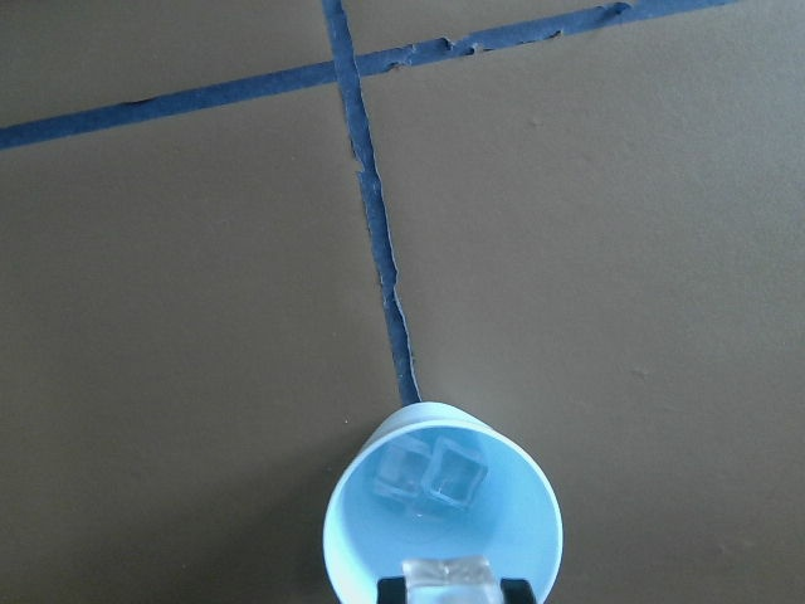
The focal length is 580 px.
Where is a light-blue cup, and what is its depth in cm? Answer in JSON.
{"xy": [437, 487], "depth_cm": 26.2}
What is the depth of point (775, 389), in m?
0.270
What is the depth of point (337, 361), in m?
0.268
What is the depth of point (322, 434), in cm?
26.9
